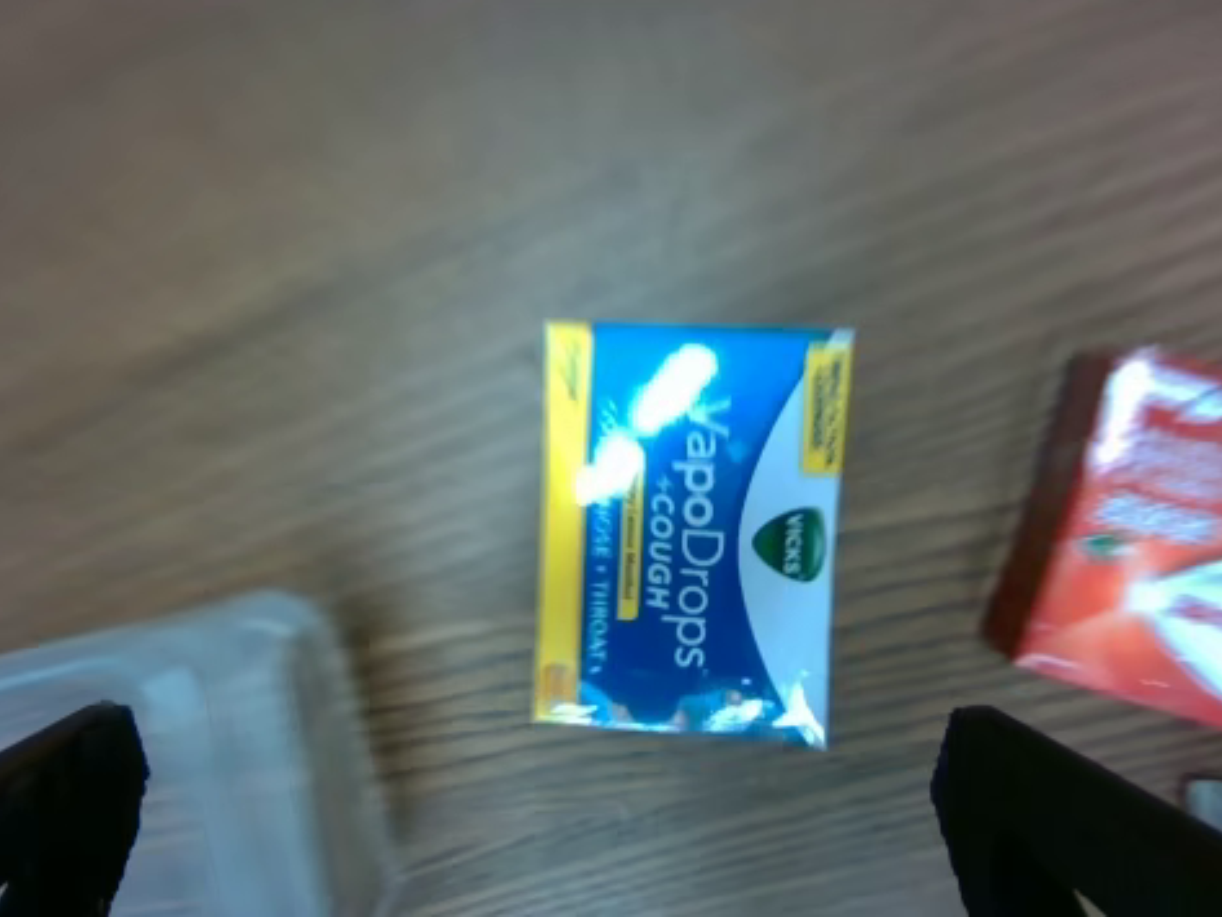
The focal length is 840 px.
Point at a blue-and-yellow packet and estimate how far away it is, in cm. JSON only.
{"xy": [693, 409], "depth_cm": 22.4}
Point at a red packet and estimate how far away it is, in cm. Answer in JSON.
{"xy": [1181, 585], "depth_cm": 20.8}
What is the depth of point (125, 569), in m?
0.285
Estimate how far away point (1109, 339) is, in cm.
23.3
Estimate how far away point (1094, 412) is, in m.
0.213
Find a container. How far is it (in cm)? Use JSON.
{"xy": [262, 835], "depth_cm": 28.2}
